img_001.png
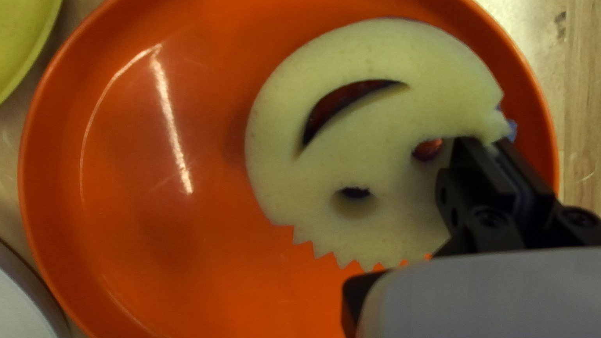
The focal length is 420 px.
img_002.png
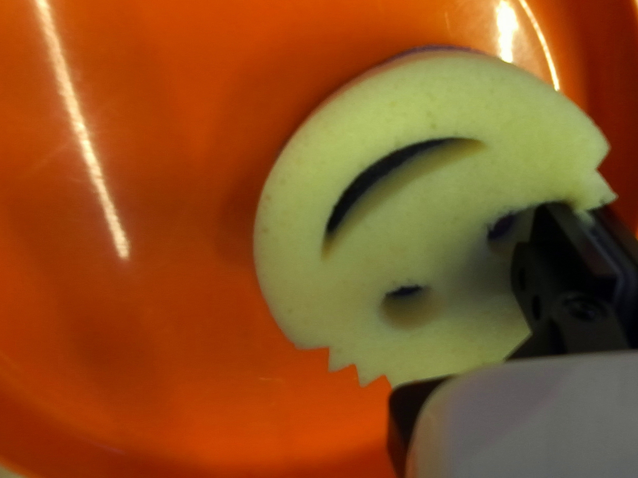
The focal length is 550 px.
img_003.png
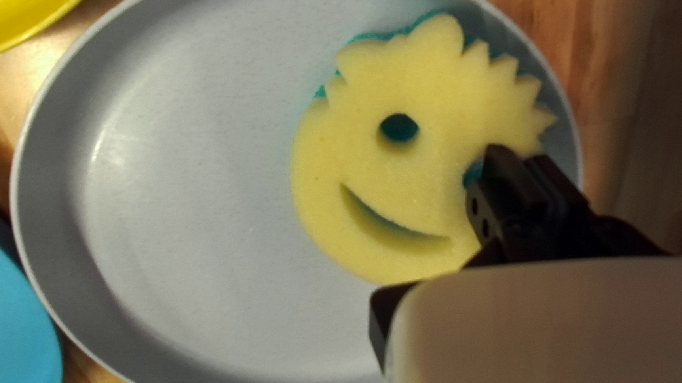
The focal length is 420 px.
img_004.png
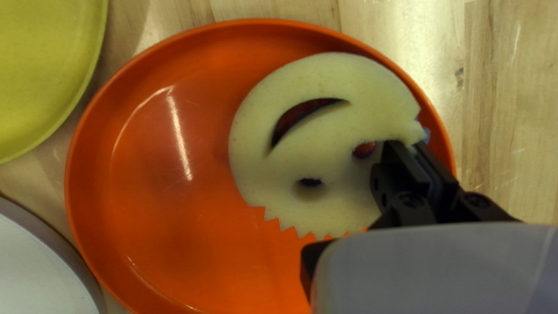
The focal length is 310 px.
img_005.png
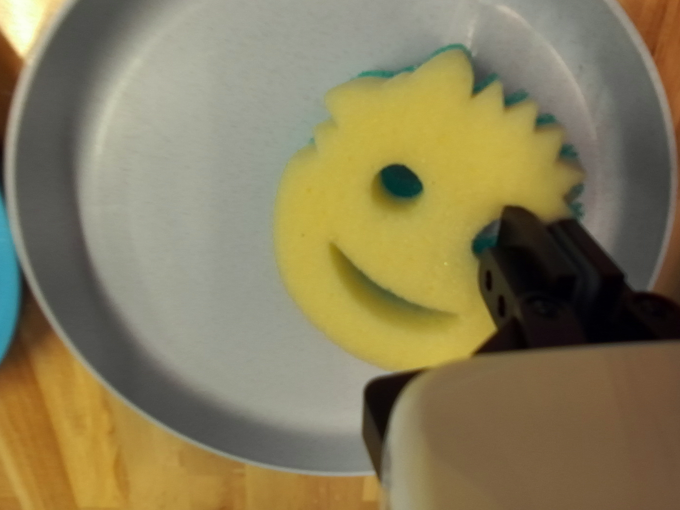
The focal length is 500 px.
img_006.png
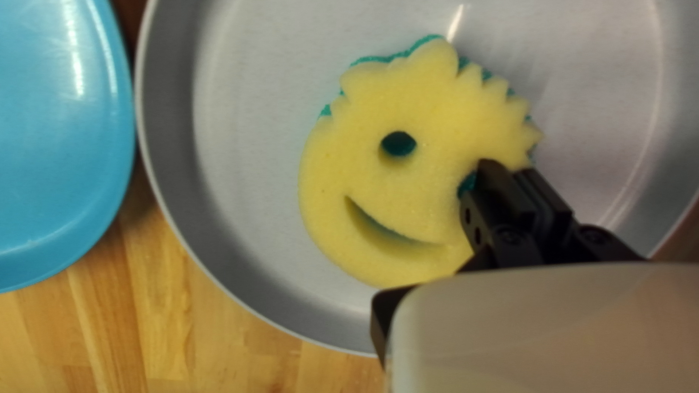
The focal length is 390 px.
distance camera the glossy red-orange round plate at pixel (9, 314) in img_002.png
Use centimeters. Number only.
19.4
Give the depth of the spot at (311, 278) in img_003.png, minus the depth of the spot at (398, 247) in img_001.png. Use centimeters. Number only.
6.0
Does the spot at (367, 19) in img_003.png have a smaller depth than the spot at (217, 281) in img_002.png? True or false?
True.
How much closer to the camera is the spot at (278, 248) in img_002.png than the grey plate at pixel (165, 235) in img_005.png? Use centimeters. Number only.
6.0
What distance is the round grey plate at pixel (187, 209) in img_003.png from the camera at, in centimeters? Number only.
20.1
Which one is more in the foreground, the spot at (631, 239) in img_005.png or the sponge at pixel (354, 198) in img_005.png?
sponge at pixel (354, 198) in img_005.png
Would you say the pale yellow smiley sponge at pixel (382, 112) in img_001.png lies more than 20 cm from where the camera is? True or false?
False.
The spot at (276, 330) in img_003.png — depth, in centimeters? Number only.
24.7
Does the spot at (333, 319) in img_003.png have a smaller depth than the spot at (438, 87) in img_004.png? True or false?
False.
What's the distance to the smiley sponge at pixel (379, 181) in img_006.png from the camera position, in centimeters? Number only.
15.6
